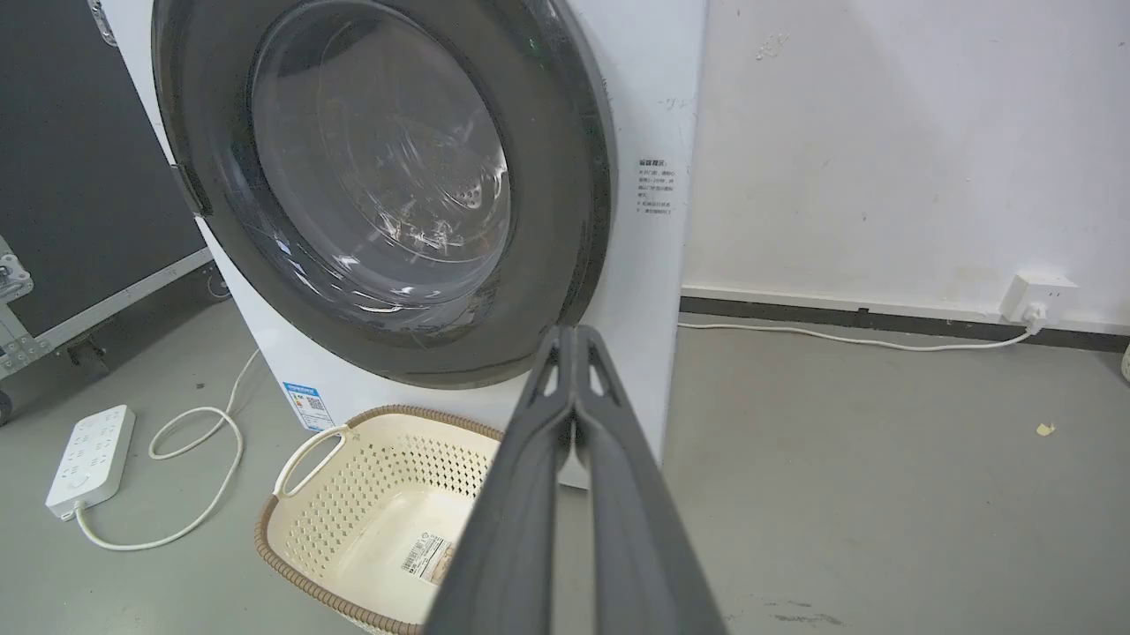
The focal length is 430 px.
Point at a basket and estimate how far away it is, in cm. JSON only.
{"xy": [358, 532], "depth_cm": 61.6}
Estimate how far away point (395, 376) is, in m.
0.54
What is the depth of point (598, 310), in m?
0.45
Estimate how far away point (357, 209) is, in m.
0.52
